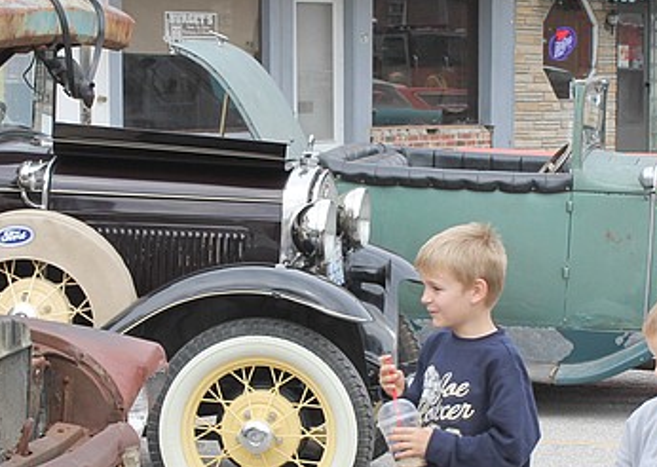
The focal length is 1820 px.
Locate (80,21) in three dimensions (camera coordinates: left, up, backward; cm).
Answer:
(59, 50, -433)

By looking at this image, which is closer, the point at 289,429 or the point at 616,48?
the point at 289,429

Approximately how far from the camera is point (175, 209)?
7.33 m

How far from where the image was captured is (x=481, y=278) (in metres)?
4.31

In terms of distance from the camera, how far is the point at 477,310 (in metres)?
4.36

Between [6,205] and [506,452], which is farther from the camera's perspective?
[6,205]

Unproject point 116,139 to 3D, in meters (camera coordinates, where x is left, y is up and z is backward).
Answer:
(0.88, 0.39, -7.58)

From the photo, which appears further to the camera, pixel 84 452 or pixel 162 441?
pixel 162 441

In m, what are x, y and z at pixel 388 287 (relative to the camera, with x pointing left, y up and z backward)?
(-0.25, -0.23, -7.56)

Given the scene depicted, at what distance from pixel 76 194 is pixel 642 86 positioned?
13378 mm

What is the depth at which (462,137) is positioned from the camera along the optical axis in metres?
17.4

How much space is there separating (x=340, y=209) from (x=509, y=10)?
34.7ft

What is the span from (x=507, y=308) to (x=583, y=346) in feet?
1.38

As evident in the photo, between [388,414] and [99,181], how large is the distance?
3365 millimetres

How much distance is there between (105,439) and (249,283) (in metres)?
2.19

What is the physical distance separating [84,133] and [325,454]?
1.76 metres

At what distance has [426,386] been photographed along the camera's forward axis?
14.4 ft

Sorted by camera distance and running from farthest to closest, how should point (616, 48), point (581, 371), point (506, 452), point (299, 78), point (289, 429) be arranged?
point (616, 48) > point (299, 78) > point (581, 371) > point (289, 429) > point (506, 452)

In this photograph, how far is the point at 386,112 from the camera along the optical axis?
56.1 feet

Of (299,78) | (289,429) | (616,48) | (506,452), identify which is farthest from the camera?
(616,48)

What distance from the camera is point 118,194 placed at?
24.2ft

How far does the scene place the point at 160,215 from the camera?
7.34 metres

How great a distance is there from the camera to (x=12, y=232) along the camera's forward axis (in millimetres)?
6845
